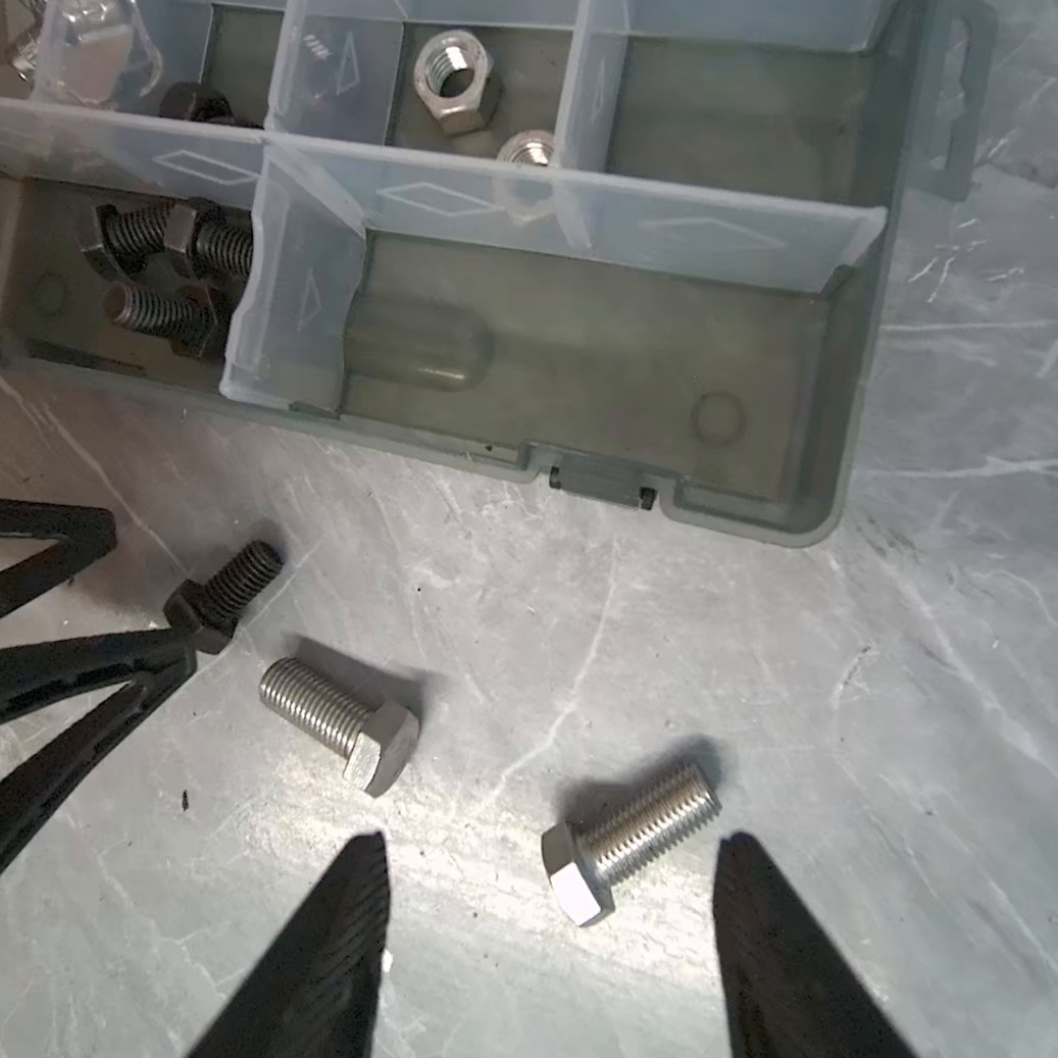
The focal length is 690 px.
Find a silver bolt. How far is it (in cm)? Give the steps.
Location: (639, 827)
Opposite edges: (552, 890), (713, 780)
Size in pixels = sqrt((713 - 552)**2 + (890 - 780)**2) = 195 px
Physical size ~ 5.1 cm
Depth = focal length * physical size / size in pixels = 690 * 5.1 / 195 = 18.0 cm
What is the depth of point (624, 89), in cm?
21.0
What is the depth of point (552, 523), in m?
0.212
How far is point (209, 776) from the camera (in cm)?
23.4
